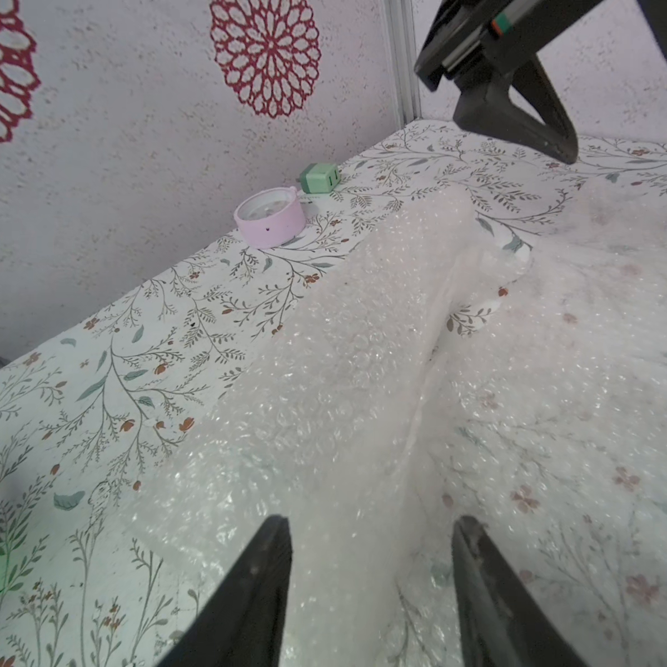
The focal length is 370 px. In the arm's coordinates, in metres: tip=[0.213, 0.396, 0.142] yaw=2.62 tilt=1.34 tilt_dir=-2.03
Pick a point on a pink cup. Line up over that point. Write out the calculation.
Pink cup: at (269, 216)
Where the gripper would land: (435, 657)
Gap right in the image ≈ -0.154 m
Gap up in the image ≈ 0.403 m
Image right, in the arm's axes = (cos(yaw), sin(yaw)) = (cos(2.62), sin(2.62)) = (-0.867, 0.498)
Image up, in the arm's axes = (-sin(yaw), cos(yaw)) = (-0.498, -0.867)
Move = gap right * image right + gap up * image up = -0.154 * (-0.867, 0.498) + 0.403 * (-0.498, -0.867) = (-0.067, -0.426) m
New position = tip + move = (0.213, 0.396) + (-0.067, -0.426) = (0.146, -0.030) m
Distance to move = sqrt((-0.067)^2 + (-0.426)^2) = 0.431 m
Lined up before moving (within 0.02 m)? 0.431 >= 0.02, so no
